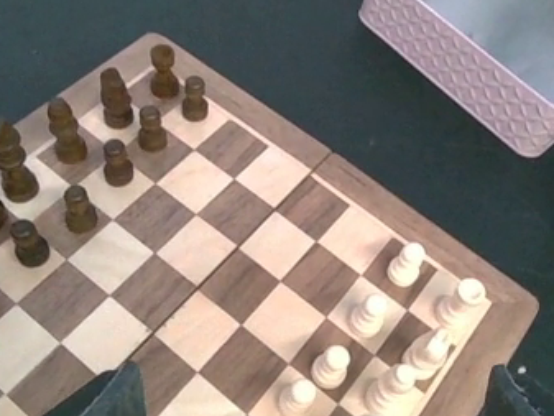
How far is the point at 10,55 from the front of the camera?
1.380ft

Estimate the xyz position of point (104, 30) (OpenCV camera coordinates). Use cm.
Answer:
(-11.7, -12.1, 44.1)

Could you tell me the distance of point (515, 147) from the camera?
421 millimetres

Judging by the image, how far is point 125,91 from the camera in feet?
1.143

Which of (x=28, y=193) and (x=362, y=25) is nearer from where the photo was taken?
(x=28, y=193)

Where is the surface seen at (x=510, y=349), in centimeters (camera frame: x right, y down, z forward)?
(11.9, 7.2, 32.5)

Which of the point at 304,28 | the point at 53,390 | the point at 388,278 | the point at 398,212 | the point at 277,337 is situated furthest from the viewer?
the point at 304,28

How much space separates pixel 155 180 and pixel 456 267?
6.67 inches

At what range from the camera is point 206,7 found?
463 mm

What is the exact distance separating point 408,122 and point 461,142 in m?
0.037

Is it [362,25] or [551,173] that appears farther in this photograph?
[362,25]

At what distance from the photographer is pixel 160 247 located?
0.334 m

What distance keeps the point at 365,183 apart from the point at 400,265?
0.060 meters

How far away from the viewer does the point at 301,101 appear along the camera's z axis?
0.427 meters

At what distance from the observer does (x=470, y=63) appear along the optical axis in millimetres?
409

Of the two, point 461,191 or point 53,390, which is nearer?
point 53,390

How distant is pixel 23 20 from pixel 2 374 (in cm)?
25.1

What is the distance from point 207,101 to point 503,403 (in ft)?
1.061

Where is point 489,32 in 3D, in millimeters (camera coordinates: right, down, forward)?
(162, -135, 480)

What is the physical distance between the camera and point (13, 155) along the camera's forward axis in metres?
0.313

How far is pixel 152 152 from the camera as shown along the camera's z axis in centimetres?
36.3

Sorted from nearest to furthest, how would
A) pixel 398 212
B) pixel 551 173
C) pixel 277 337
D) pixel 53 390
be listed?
pixel 53 390 → pixel 277 337 → pixel 398 212 → pixel 551 173

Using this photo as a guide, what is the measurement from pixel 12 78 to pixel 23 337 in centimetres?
18.4
